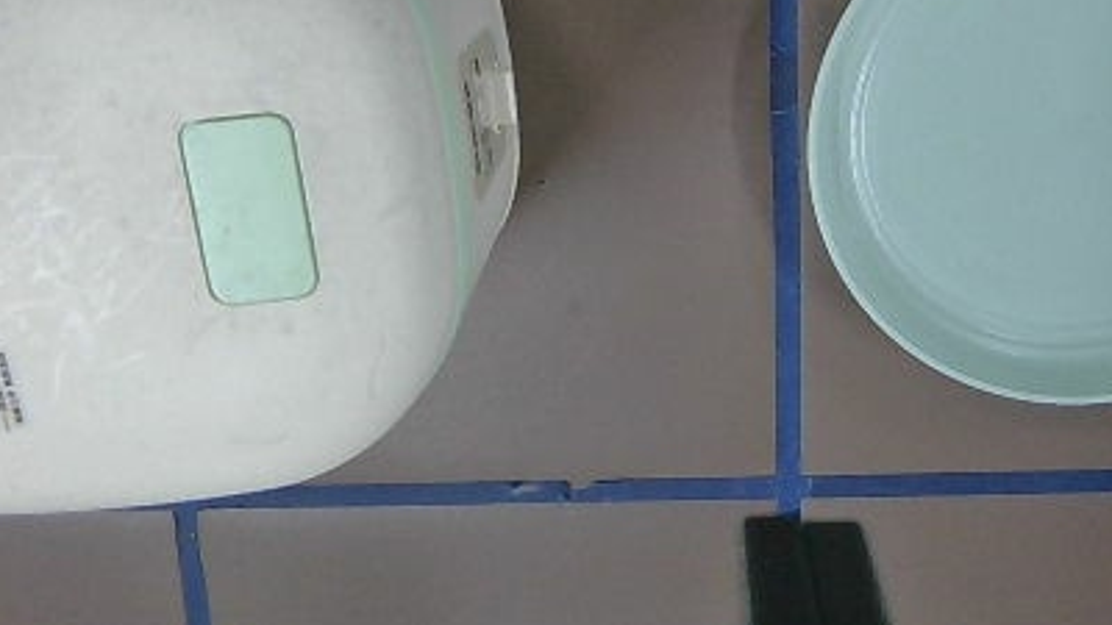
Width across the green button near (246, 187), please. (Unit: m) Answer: 0.025 metres.
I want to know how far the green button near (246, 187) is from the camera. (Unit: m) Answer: 0.300 metres.
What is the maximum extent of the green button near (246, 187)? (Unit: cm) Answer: 4.5 centimetres.
